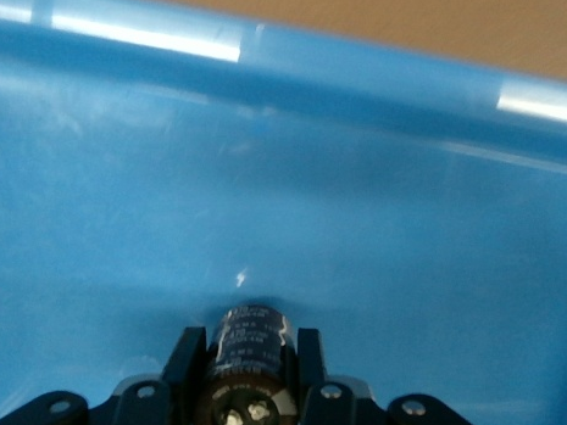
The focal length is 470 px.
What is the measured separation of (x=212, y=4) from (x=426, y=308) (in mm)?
136

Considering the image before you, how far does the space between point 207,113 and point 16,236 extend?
0.084 meters

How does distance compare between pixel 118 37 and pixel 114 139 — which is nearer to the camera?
pixel 118 37

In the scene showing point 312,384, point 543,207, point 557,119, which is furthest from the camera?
point 543,207

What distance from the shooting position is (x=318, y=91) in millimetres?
154

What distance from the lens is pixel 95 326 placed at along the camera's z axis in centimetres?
18.1

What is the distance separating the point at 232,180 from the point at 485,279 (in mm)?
103

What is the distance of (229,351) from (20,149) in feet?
0.337

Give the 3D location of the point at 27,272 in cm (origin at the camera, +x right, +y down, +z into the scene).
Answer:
(-9.5, 2.2, 17.5)

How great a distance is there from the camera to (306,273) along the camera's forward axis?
0.179 meters

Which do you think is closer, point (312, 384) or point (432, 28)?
point (312, 384)

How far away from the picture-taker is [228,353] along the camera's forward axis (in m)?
0.142

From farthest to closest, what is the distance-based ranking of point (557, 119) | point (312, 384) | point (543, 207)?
point (543, 207) > point (557, 119) > point (312, 384)

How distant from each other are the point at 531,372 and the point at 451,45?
13.1cm

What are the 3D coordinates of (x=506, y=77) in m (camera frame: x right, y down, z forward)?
(0.073, -0.044, 0.152)

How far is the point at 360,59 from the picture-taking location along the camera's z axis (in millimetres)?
145

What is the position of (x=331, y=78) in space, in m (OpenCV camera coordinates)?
(0.015, -0.042, 0.147)

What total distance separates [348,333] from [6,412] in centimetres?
13.8

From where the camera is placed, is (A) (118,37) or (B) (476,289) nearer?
(A) (118,37)

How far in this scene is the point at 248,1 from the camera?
0.515 ft

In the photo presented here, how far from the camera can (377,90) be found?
15.0 centimetres

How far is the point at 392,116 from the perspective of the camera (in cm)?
16.1

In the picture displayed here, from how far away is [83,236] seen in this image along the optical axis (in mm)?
173
